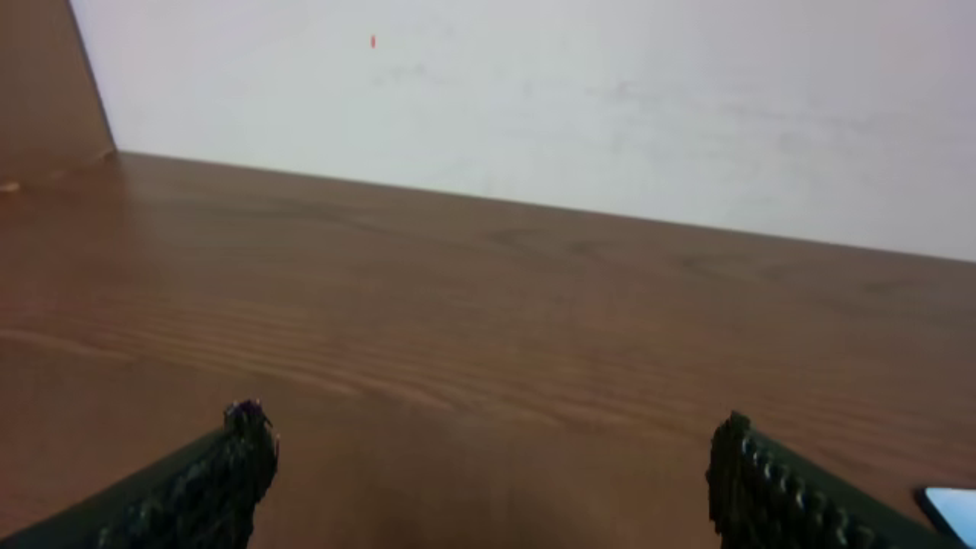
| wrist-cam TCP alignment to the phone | right by 10.6 in, then down by 6.9 in |
